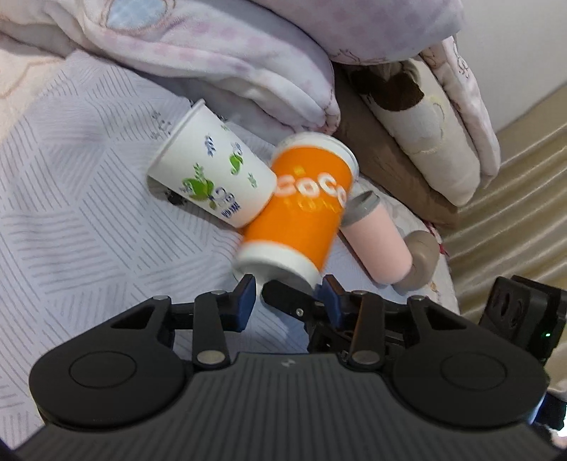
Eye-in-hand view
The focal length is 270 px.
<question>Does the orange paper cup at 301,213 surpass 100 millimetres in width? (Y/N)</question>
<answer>N</answer>
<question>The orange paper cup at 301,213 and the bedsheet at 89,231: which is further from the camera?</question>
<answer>the orange paper cup</answer>
